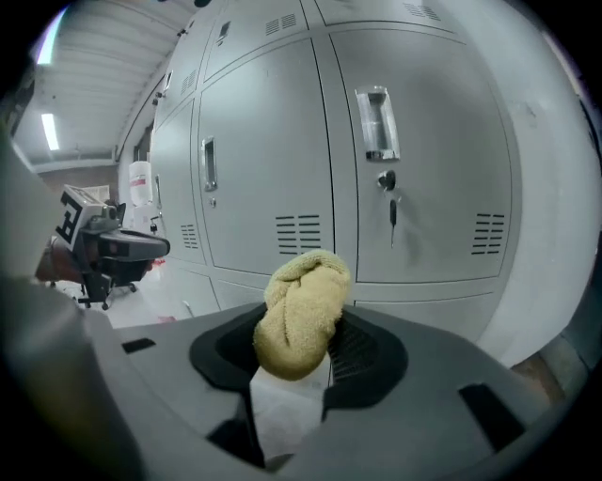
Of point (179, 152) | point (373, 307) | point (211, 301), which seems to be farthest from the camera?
point (211, 301)

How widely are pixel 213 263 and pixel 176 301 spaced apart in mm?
430

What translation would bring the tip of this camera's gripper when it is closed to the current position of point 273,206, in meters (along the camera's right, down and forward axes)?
(-0.036, -0.100, 0.102)

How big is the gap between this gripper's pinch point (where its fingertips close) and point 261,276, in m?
0.157

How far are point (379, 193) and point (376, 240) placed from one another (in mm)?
60

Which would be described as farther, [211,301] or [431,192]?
[211,301]

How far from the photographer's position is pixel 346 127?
0.150m

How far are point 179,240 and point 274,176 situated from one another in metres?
0.343

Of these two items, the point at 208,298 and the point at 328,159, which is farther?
the point at 208,298

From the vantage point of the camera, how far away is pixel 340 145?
159 millimetres

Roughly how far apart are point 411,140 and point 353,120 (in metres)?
0.078

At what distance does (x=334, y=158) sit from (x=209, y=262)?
0.328 meters

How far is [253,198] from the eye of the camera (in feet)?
0.709

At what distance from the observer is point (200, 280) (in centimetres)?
32.8

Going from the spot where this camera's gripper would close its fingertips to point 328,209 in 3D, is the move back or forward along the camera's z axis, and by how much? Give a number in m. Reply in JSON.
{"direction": "forward", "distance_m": 0.077}

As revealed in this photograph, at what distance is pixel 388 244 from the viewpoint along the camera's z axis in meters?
0.169

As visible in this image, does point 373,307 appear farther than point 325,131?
Yes

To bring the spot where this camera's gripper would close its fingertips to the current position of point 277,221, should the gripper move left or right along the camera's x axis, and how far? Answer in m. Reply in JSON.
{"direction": "left", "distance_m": 0.030}

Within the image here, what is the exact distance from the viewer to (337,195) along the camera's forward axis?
0.578 feet

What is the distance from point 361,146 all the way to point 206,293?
0.468 metres

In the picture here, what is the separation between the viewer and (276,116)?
6.80 inches

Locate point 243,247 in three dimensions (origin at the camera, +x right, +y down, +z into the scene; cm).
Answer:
(-10.6, 1.8, 24.7)

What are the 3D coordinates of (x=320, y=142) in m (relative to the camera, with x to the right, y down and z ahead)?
(0.025, -0.125, 0.166)

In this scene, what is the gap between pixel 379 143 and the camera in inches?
5.63

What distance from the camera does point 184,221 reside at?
0.968 feet

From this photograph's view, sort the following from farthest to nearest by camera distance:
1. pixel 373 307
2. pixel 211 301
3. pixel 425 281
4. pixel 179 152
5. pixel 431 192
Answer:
pixel 211 301, pixel 179 152, pixel 373 307, pixel 425 281, pixel 431 192

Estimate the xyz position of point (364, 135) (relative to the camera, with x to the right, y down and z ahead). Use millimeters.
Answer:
(78, -127, 146)
